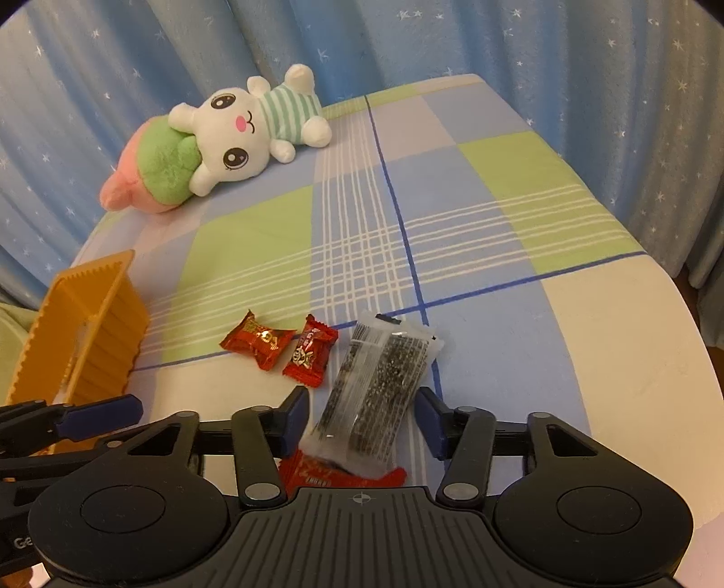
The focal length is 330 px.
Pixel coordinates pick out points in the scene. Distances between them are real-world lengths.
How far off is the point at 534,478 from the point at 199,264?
12.84 inches

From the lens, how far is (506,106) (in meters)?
0.310

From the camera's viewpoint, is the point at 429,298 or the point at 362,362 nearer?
the point at 362,362

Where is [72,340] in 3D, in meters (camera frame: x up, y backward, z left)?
(-0.034, -0.306, 0.359)

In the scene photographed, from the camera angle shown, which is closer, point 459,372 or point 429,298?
point 459,372

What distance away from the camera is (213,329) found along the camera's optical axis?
0.248 m

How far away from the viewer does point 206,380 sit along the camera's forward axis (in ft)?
0.732

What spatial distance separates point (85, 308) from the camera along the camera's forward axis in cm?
31.8

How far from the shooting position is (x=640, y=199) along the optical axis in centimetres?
70.9

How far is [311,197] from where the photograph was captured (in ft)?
0.997

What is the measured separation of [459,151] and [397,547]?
31.1cm

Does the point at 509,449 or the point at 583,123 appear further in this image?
the point at 583,123

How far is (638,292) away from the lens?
156mm

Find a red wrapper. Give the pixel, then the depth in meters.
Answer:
(339, 475), 0.139 meters

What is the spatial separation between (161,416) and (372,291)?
7.31 inches

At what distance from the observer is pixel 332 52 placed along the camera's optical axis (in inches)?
18.01

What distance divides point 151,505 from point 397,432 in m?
0.134

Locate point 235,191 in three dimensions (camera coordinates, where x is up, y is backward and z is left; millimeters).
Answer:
(146, -367, 150)
